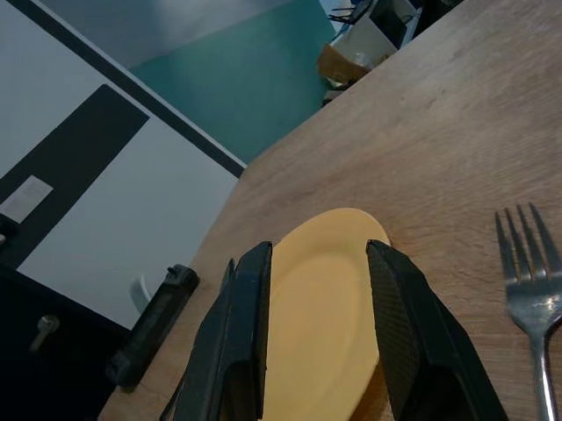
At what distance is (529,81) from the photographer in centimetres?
25.2

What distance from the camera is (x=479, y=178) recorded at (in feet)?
0.758

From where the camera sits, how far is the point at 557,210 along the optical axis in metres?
0.173

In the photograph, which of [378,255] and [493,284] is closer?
[378,255]

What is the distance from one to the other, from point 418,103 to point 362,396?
0.286 meters

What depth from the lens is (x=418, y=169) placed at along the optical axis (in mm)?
290

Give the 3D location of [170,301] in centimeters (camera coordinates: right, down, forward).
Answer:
(-17.2, 15.4, 56.3)

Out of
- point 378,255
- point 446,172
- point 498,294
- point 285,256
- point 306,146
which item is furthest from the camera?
point 306,146

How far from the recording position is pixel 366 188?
336 mm

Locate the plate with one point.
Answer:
(326, 307)

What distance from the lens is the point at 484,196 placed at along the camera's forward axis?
0.218m

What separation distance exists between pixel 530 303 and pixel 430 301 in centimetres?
11.3

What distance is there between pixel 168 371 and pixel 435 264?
1.246 ft

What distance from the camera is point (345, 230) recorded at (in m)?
0.295

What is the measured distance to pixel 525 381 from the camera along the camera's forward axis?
139 millimetres

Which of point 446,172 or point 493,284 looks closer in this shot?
point 493,284

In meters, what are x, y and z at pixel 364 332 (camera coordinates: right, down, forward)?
(0.052, 0.078, 0.213)

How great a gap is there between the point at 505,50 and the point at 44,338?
137.0 cm
